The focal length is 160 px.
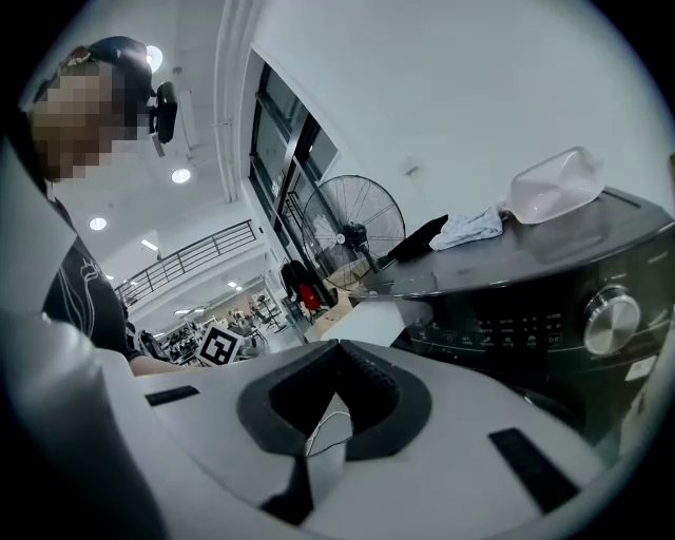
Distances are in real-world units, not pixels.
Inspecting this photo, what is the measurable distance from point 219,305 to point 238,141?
188.17 inches

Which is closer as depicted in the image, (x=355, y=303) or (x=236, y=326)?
(x=355, y=303)

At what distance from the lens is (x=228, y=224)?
14.882 feet

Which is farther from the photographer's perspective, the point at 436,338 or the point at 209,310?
the point at 209,310

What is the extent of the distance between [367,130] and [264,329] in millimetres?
5250

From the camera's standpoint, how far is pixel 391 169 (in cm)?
91.4

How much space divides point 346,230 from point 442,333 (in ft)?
3.068

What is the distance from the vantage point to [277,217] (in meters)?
3.895

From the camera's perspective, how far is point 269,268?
16.343 feet

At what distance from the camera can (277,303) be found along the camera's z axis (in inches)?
183.60

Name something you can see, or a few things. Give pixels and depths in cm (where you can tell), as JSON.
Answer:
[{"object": "dial", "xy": [610, 321]}, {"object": "drawer", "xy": [372, 314], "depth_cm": 35.5}]

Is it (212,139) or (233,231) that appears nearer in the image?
(212,139)

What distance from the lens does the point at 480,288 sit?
143 mm

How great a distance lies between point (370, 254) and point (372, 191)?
1.496ft

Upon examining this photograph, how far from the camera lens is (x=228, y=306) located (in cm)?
446.4

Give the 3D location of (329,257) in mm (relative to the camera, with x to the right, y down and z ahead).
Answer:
(-159, -109, 2816)

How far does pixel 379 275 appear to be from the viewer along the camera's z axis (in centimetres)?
49.2

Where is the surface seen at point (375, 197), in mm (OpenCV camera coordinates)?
(224, -396, 895)
